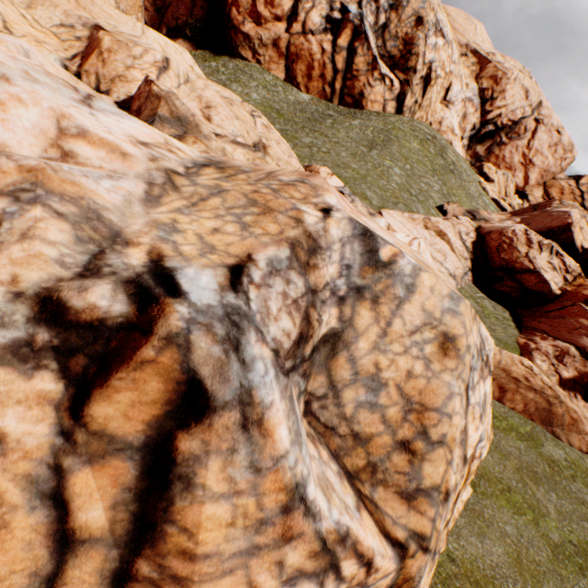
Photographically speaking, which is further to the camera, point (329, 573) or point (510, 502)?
point (510, 502)

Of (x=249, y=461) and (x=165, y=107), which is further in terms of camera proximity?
(x=165, y=107)

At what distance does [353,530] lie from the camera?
12.5ft

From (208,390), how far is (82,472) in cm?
153

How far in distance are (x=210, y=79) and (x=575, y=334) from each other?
36.8 metres

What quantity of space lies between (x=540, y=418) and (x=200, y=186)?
15167 mm

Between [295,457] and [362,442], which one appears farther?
[362,442]

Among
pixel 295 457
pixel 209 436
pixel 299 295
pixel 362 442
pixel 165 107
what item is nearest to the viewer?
pixel 209 436

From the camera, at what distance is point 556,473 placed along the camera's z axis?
33.7 ft

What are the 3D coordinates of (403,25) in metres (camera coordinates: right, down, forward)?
(13.16, -32.22, 35.25)

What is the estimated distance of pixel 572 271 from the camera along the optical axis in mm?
19656

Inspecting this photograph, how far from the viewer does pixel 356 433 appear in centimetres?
452

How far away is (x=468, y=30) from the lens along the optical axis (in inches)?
2051

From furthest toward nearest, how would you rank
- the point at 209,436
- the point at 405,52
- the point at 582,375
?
the point at 405,52, the point at 582,375, the point at 209,436

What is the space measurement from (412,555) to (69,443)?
4.62 meters

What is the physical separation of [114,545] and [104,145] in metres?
4.78

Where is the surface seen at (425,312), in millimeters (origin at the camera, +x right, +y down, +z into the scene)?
(2226, 318, 4965)

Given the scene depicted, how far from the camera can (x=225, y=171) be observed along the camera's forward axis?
204 inches

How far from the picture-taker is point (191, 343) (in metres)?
2.90

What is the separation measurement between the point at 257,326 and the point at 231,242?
1.21 metres

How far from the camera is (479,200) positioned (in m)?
35.2

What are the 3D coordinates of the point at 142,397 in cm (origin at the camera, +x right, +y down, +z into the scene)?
(-144, 98, 280)

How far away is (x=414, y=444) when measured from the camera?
4527 mm
